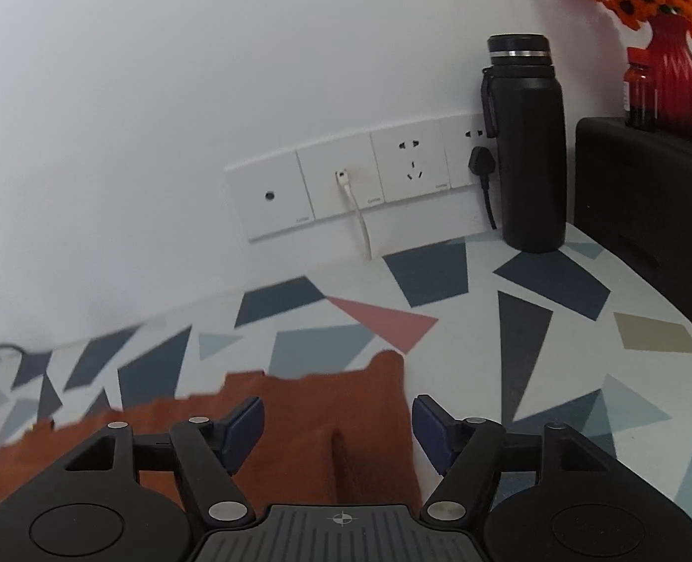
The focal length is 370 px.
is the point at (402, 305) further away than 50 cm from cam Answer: no
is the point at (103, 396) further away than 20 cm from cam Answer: yes
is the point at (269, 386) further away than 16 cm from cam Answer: yes
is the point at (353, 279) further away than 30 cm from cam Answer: yes
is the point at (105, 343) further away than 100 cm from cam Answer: no
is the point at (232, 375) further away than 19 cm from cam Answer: yes
